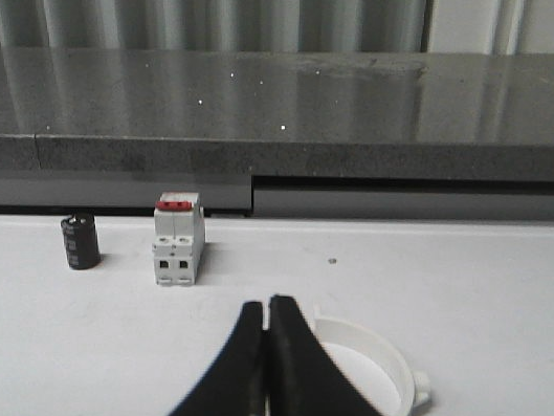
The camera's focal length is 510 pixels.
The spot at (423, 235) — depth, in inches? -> 22.3in.
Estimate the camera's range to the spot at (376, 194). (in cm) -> 59.2cm.
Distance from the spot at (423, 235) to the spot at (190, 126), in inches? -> 11.3in.
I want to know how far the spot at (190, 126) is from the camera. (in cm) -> 58.8cm.
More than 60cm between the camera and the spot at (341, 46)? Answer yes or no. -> Yes.
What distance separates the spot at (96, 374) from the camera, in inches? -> 14.7in.
